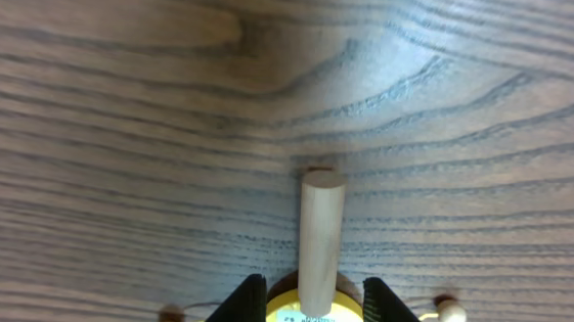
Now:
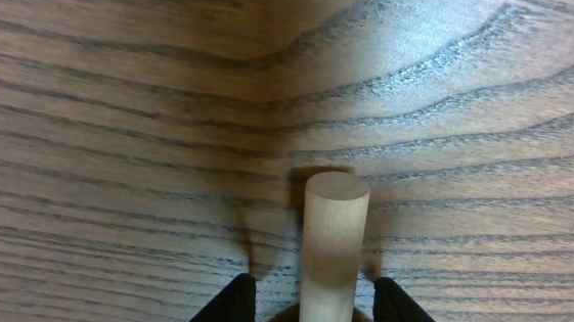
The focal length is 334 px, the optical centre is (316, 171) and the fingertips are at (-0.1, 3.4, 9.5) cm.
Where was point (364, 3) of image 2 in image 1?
[340, 56]
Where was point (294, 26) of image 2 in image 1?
[293, 71]
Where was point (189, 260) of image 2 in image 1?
[217, 236]
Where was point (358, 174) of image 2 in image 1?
[339, 172]
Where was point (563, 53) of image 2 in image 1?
[477, 88]
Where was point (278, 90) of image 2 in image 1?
[282, 114]
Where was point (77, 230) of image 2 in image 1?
[136, 215]
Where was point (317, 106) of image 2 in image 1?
[309, 125]
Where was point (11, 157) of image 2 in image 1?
[93, 162]
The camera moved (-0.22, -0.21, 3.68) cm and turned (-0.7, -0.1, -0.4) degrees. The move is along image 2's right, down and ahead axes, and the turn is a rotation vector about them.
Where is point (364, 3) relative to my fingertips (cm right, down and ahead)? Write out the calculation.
In image 1: (340, 56)
Lens distortion: small
Corrected for the turn = (340, 56) rotated by (0.7, 0.1, 0.4) degrees = (342, 52)
Disparity in y = 52 - 3 = 49 px
Pixels from centre = 52 - 171 = -119 px
Depth = (focal length × move down - pixels from centre × move ahead) / disparity = (334 × (-0.21) - (-119) × 3.68) / 49 = (-70.14 - (-437.92)) / 49 = 367.78 / 49 = 7.5 cm
Right of the camera = (x - centre x) × depth / focal length = (364 - 316) × 7.5 / 334 = 1.1 cm
Down from the camera = (y - centre y) × depth / focal length = (3 - 171) × 7.5 / 334 = -3.8 cm
From the fingertips = (right, down, depth) - fingertips = (1.1, -3.8, 7.5) - (-0.1, 3.4, 9.5) = (1.2, -7.2, -2.0) cm
Between the fingers? no
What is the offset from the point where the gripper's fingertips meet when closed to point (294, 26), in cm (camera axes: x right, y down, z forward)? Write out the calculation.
In image 1: (293, 71)
Lens distortion: small
Corrected for the turn = (293, 71) rotated by (0.7, 0.1, 0.4) degrees = (294, 66)
Disparity in y = 66 - 26 = 40 px
Pixels from centre = 66 - 171 = -105 px
Depth = (focal length × move down - pixels from centre × move ahead) / disparity = (334 × (-0.21) - (-105) × 3.68) / 40 = (-70.14 - (-386.4)) / 40 = 316.26 / 40 = 7.9 cm
Right of the camera = (x - centre x) × depth / focal length = (294 - 316) × 7.9 / 334 = -0.5 cm
Down from the camera = (y - centre y) × depth / focal length = (26 - 171) × 7.9 / 334 = -3.4 cm
From the fingertips = (right, down, depth) - fingertips = (-0.5, -3.4, 7.9) - (-0.1, 3.4, 9.5) = (-0.4, -6.8, -1.6) cm
Between the fingers? no
